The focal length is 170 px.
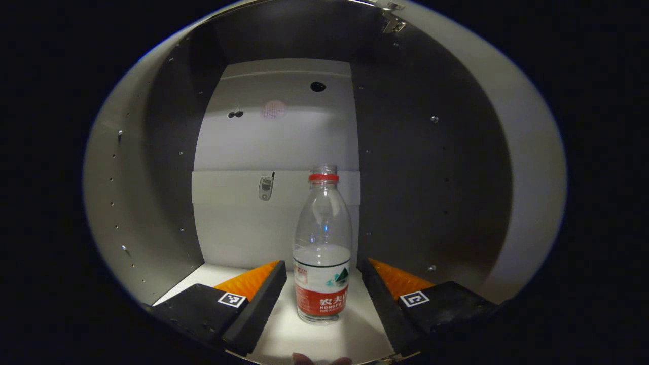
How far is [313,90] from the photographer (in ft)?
1.09

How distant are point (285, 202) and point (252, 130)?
186 millimetres

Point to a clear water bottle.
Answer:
(323, 253)

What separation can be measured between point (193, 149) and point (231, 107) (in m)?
0.14

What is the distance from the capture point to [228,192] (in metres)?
0.29

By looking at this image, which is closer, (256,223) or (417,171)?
(417,171)

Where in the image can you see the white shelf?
[284, 340]

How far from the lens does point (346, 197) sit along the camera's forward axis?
330mm

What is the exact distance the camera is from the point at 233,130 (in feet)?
0.97

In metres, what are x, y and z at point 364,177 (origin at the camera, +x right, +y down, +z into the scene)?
(0.080, -0.017, 0.308)

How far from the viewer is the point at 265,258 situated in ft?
0.99

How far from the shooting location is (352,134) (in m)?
0.34

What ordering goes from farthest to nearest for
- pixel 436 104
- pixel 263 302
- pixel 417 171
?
1. pixel 417 171
2. pixel 436 104
3. pixel 263 302

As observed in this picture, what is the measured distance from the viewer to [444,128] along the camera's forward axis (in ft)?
0.34

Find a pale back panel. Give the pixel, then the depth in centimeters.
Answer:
(276,147), 31.3 centimeters

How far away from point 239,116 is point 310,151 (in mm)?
190

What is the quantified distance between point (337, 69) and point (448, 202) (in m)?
0.46

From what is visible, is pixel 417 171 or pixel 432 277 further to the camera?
pixel 417 171

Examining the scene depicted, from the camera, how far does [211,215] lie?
0.28m

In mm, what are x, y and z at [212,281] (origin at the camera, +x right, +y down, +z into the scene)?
(-221, 217, 208)
